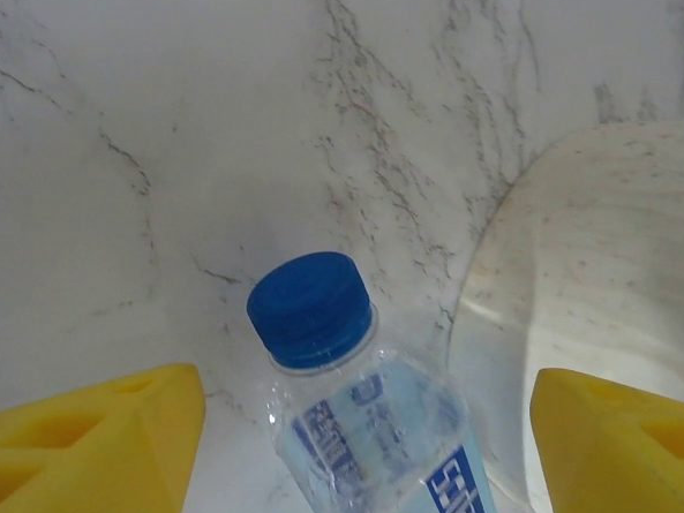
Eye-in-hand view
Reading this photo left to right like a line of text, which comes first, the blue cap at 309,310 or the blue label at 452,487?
The blue cap
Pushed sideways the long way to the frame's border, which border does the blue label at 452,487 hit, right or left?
Left
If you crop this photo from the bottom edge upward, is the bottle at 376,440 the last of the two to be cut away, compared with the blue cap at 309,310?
No
